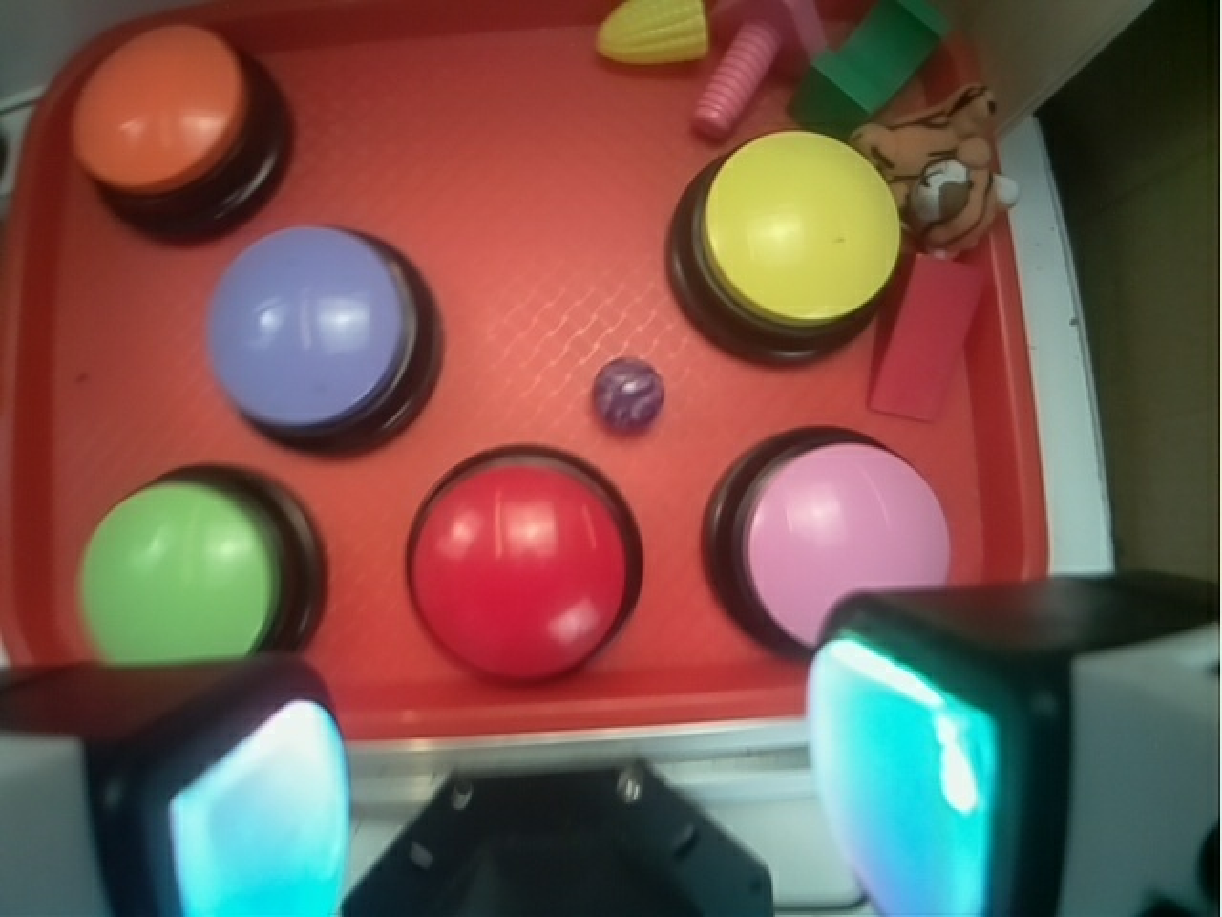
How wide does the hand have to open to take the purple button at (312, 323) (m)?
=> About 0.071 meters
